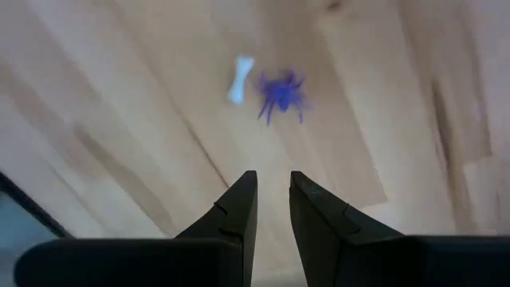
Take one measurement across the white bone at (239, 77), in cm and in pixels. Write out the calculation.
Actual span ≈ 2.6 cm
Edge pixels: (233, 102), (246, 57)
Span in pixels = √((246 - 233)² + (102 - 57)²) = 47 px
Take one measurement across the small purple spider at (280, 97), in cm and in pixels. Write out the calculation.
Actual span ≈ 2.1 cm
Edge pixels: (265, 97), (304, 97)
Span in pixels = 304 - 265 = 39 px
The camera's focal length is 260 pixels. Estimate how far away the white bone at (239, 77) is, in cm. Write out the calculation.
Depth = focal length × actual span / span in pixels = 260 × 2.6 / 47 = 14.4 cm
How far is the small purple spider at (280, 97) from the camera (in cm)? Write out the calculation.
Depth = focal length × actual span / span in pixels = 260 × 2.1 / 39 = 14.0 cm
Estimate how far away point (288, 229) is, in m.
0.194
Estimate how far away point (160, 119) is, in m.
0.165
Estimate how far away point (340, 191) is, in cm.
16.8
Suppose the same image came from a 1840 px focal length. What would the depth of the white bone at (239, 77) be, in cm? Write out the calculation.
Depth = focal length × actual span / span in pixels = 1840 × 2.6 / 47 = 101.8 cm
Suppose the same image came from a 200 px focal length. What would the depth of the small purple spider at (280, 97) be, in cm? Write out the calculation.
Depth = focal length × actual span / span in pixels = 200 × 2.1 / 39 = 10.8 cm
